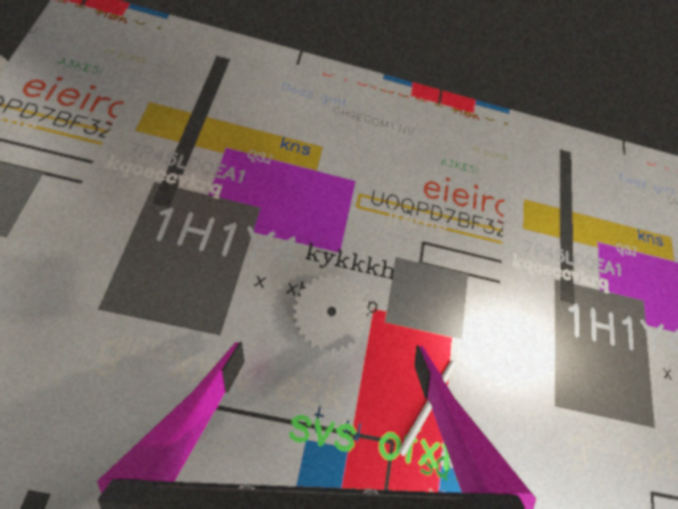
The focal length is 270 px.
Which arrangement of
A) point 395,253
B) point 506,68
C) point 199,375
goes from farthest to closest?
point 506,68 > point 395,253 > point 199,375

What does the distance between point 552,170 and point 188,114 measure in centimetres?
34.0

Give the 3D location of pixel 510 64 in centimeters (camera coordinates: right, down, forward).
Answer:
(79.3, -87.9, 123.7)

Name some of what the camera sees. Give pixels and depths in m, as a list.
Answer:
- gear (318, 318): 0.181 m

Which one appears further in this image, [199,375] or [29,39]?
[29,39]

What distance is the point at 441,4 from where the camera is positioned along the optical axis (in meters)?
1.280

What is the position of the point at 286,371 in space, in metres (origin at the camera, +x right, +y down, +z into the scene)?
(-0.037, 0.083, 0.190)

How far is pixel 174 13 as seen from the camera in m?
1.090

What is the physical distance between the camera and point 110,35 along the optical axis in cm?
24.0

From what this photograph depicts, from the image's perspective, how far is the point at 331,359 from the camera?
195mm

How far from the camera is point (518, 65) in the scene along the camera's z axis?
4.071 ft

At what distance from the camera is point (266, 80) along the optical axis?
0.811 feet

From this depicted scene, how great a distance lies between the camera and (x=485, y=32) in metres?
1.268

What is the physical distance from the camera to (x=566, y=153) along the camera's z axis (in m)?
0.267

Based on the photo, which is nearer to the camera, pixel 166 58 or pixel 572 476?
pixel 572 476

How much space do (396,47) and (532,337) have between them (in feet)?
4.536

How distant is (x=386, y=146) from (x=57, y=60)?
291 millimetres

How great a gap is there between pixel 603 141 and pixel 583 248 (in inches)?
5.01
